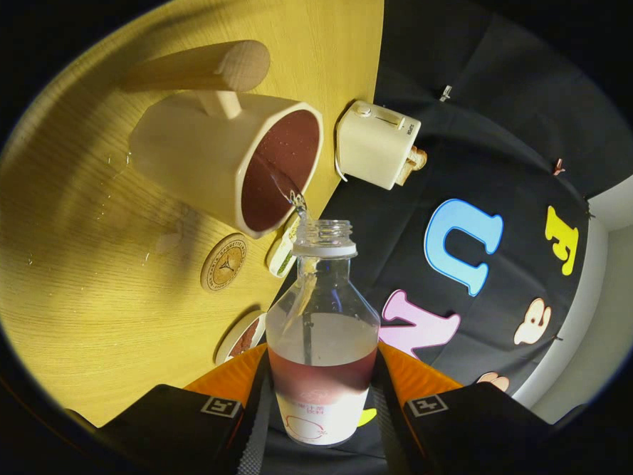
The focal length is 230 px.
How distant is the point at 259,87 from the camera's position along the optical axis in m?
0.194

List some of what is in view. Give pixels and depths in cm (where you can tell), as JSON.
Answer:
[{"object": "cream toaster", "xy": [378, 144], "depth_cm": 41.4}, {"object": "cream cup", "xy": [228, 159], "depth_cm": 7.4}, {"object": "clear plastic bottle", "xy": [321, 324]}, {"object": "round cork coaster", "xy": [224, 263], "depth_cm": 26.4}, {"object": "wooden table", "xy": [93, 267]}, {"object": "white round dish", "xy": [237, 334], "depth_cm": 33.2}]

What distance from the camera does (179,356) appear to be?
0.227m

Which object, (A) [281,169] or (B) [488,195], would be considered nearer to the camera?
(A) [281,169]

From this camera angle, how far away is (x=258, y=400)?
0.237 feet

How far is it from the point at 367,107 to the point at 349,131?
0.079m

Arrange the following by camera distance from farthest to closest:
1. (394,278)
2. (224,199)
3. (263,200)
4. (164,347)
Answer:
(394,278) → (164,347) → (263,200) → (224,199)

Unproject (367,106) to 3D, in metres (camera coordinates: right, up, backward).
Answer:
(0.105, 0.323, -0.417)

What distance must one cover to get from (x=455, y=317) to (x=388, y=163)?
23.83 inches

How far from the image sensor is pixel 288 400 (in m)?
0.099

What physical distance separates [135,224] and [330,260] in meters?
0.147

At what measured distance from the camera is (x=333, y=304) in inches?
3.98

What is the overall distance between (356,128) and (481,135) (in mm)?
772

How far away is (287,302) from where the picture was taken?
4.23 inches

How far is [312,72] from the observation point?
26.3 centimetres

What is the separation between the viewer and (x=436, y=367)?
0.613 m

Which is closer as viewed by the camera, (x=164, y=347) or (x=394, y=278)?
(x=164, y=347)

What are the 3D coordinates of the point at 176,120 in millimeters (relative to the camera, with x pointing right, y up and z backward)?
(-67, 64, -82)
